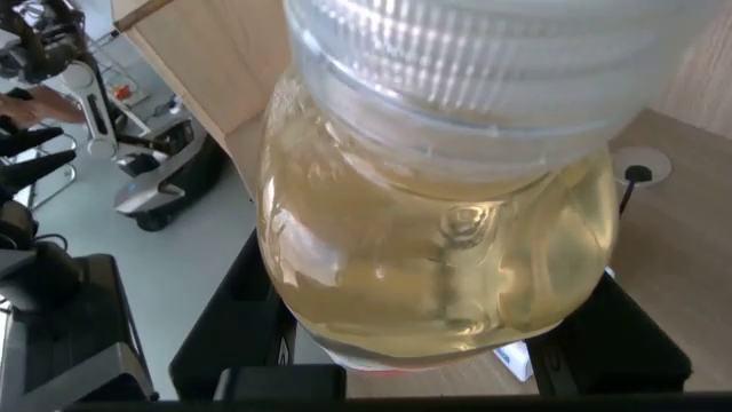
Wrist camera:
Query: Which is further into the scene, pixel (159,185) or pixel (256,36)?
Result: The more distant is pixel (159,185).
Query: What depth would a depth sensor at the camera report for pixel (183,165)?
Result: Maybe 1.78m.
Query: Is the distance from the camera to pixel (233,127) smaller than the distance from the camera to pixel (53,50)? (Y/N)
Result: Y.
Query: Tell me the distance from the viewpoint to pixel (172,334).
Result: Looks like 1.45m.
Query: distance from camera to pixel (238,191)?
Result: Maybe 1.88m.
